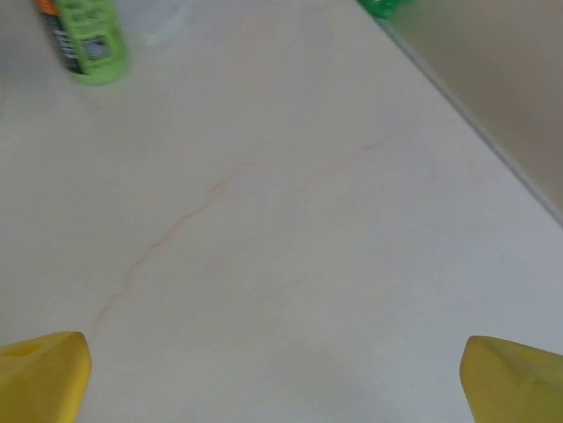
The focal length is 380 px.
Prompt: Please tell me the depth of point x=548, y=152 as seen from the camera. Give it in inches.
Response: about 12.3 inches

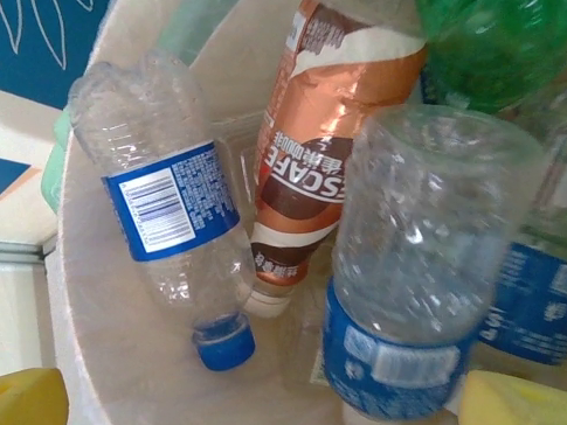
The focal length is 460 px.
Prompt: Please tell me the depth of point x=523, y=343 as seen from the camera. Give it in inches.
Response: about 7.9 inches

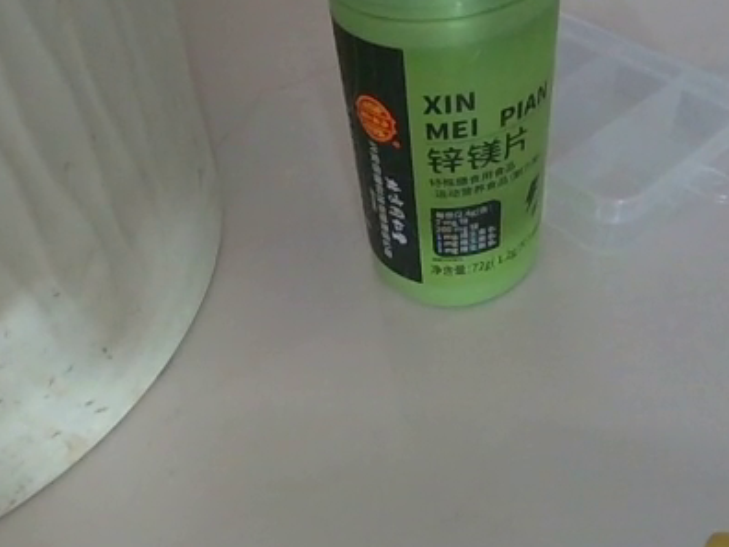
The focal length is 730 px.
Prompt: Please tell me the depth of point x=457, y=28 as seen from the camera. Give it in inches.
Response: about 5.5 inches

